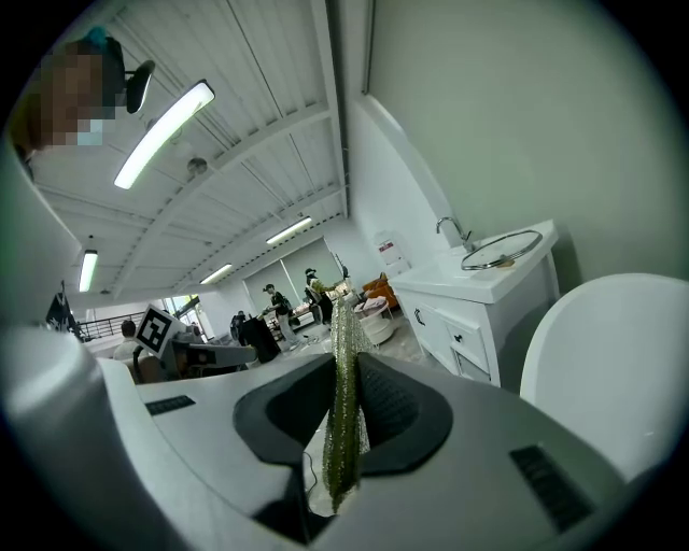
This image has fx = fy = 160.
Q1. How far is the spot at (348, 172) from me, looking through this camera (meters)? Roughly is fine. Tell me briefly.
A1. 2.9 meters, roughly.

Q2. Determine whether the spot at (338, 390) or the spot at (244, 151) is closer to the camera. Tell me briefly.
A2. the spot at (338, 390)

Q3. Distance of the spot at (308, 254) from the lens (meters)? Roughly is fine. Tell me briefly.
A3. Its depth is about 4.7 meters.

